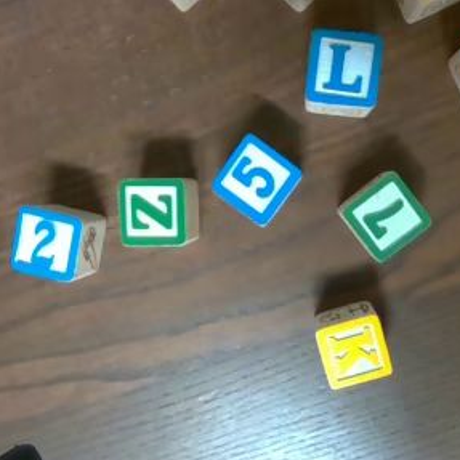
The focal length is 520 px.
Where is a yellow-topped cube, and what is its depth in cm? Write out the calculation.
Pixel: (350, 335)
Edge pixels: (342, 308), (361, 381)
Apparent size = sqrt((361 - 342)^2 + (381 - 308)^2) = 75 px
True size: about 3.6 cm
Distance from the camera = focal length * true size / apparent size = 520 * 3.6 / 75 = 25.0 cm
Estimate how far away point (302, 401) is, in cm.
27.9
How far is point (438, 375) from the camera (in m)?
0.276
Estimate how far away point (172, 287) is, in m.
0.269
